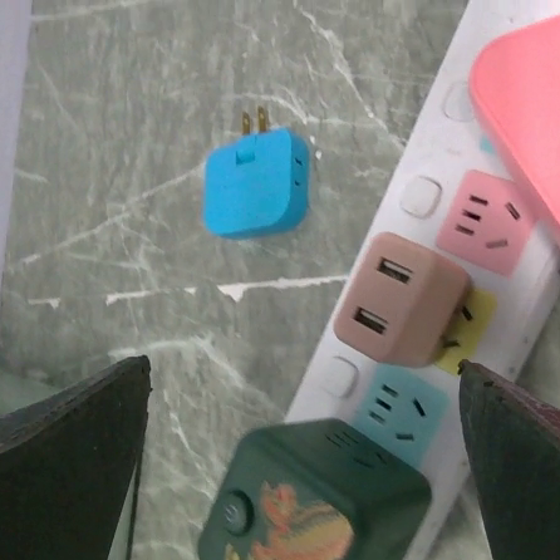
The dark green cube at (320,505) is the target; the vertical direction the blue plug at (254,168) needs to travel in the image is down.
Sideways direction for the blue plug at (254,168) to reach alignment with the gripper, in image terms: right.
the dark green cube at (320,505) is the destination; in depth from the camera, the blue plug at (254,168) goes closer
